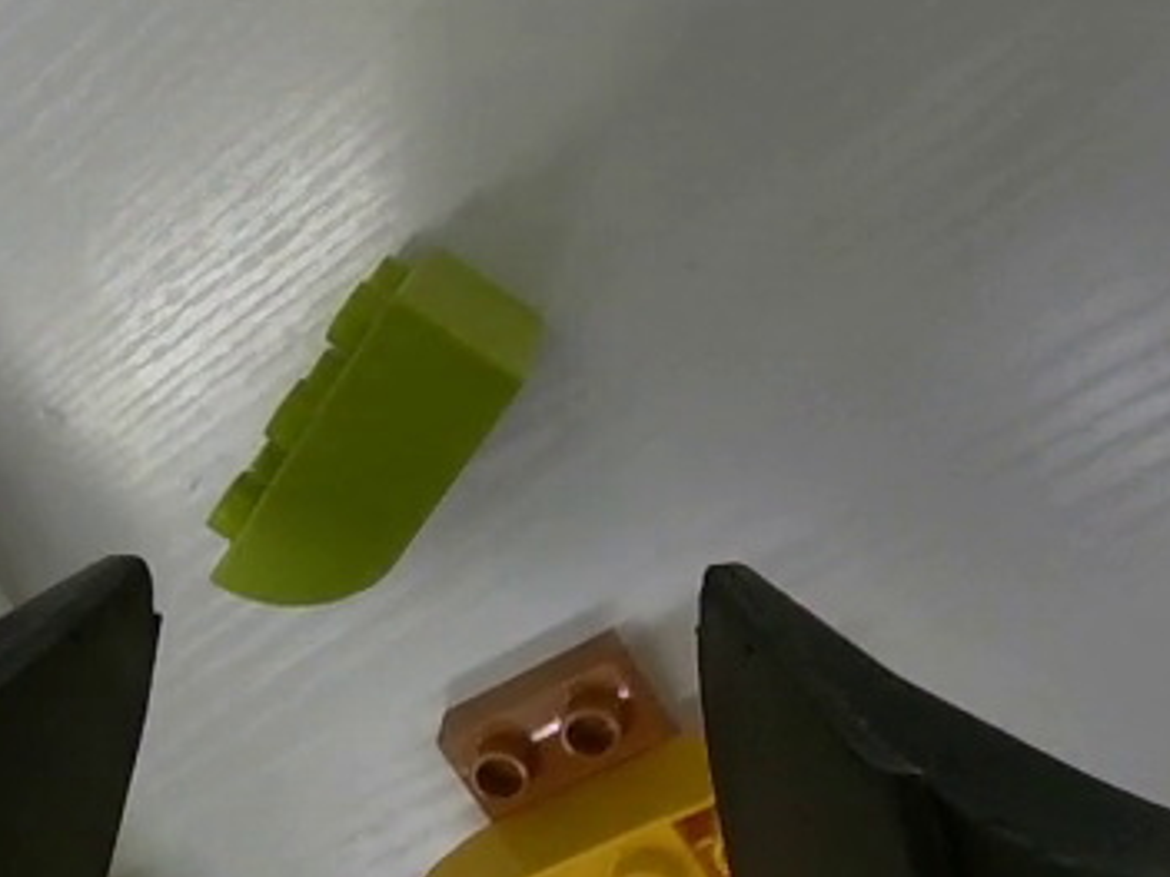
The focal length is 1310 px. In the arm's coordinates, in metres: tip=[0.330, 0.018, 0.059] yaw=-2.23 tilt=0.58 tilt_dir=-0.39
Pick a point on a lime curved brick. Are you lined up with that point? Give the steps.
Lime curved brick: at (430, 350)
Where the gripper would land: (489, 454)
Offset right in the image ≈ -0.002 m
Offset up in the image ≈ 0.024 m
Image right, in the arm's axes = (cos(yaw), sin(yaw)) = (cos(-2.23), sin(-2.23)) = (-0.612, -0.790)
Image up, in the arm's axes = (-sin(yaw), cos(yaw)) = (0.790, -0.612)
Move = offset right × image right + offset up × image up = -0.002 × (-0.612, -0.790) + 0.024 × (0.790, -0.612) = (0.020, -0.013) m
Goal = tip + move = (0.330, 0.018) + (0.020, -0.013) = (0.350, 0.005) m
Distance to move = √(0.020² + (-0.013)²) = 0.024 m
Lined up (within 0.02 m)? 0.024 ≥ 0.02, so no
